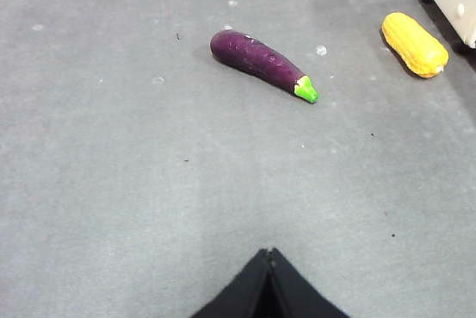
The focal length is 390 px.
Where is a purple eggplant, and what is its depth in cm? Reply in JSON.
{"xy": [238, 50], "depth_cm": 50.7}
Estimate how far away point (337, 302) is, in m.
0.337
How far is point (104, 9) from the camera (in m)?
0.625
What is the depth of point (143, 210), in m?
0.396
